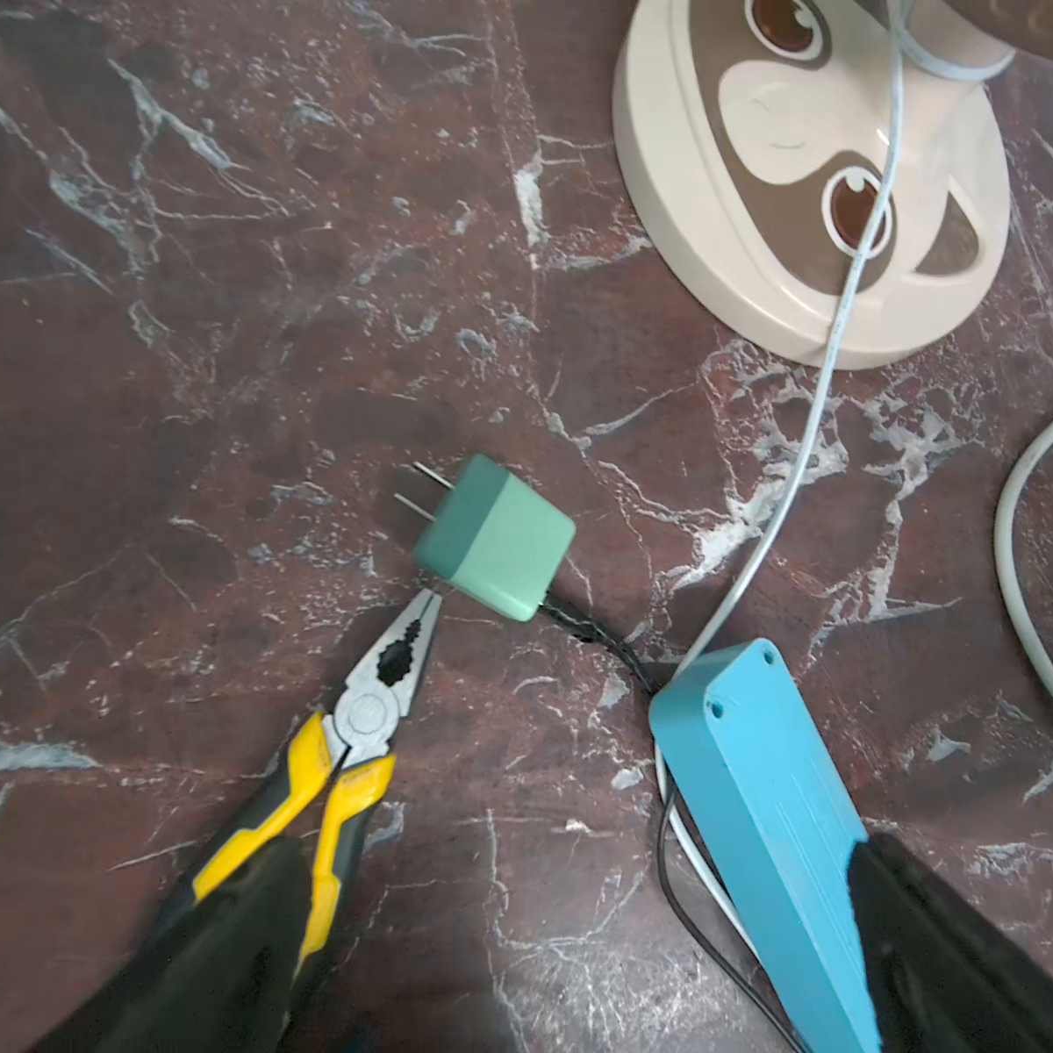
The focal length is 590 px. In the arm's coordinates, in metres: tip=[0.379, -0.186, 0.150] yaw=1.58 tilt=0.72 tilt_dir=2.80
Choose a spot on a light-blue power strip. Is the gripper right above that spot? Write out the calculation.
Light-blue power strip: pixel (740, 740)
Spot straight below the gripper: (475, 741)
Error right in the picture: about 0.087 m
Error up in the picture: about 0.002 m
Picture right, in the arm's axes = (cos(yaw), sin(yaw)) = (cos(1.58), sin(1.58)) = (-0.009, 1.000)
Picture up, in the arm's axes = (-sin(yaw), cos(yaw)) = (-1.000, -0.009)
Move = error right * picture right + error up * picture up = 0.087 * (-0.009, 1.000) + 0.002 * (-1.000, -0.009) = (-0.003, 0.087) m
New position = tip + move = (0.379, -0.186) + (-0.003, 0.087) = (0.376, -0.099) m
Length of the move = sqrt((-0.003)^2 + 0.087^2) = 0.087 m
Lined up (within 0.02 m)? 0.087 >= 0.02, so no
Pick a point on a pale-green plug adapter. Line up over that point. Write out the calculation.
Pale-green plug adapter: pixel (494, 542)
Spot straight below the gripper: (475, 741)
Error right in the picture: about 0.002 m
Error up in the picture: about 0.066 m
Picture right, in the arm's axes = (cos(yaw), sin(yaw)) = (cos(1.58), sin(1.58)) = (-0.009, 1.000)
Picture up, in the arm's axes = (-sin(yaw), cos(yaw)) = (-1.000, -0.009)
Move = error right * picture right + error up * picture up = 0.002 * (-0.009, 1.000) + 0.066 * (-1.000, -0.009) = (-0.066, 0.001) m
New position = tip + move = (0.379, -0.186) + (-0.066, 0.001) = (0.313, -0.185) m
Length of the move = sqrt((-0.066)^2 + 0.001^2) = 0.066 m
Lined up before moving (within 0.02 m)? 0.066 >= 0.02, so no
